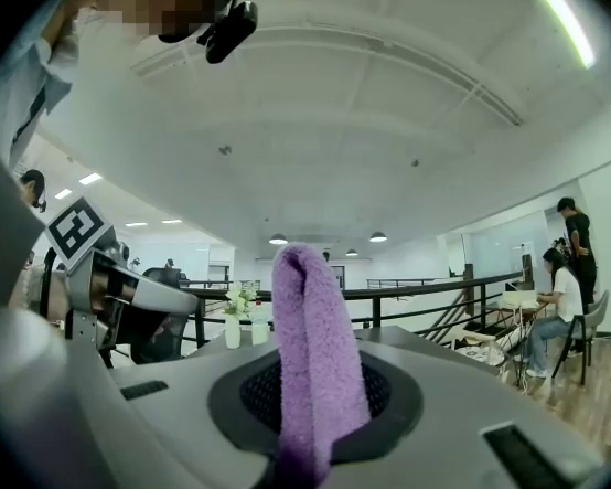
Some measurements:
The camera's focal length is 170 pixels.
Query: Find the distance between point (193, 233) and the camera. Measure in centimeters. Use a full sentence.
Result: The range from the camera to point (193, 233) is 551.9 centimeters.
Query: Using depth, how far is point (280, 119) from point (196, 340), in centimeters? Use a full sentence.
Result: The direct distance between point (280, 119) and point (196, 340) works out to 310.9 centimeters.
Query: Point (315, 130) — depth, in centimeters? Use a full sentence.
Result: The range from the camera to point (315, 130) is 258.4 centimeters.
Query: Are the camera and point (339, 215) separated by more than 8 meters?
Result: no
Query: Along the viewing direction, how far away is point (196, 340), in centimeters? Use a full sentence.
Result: From where the picture was taken, point (196, 340) is about 107.1 centimeters away.
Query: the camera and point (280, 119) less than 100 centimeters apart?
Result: no
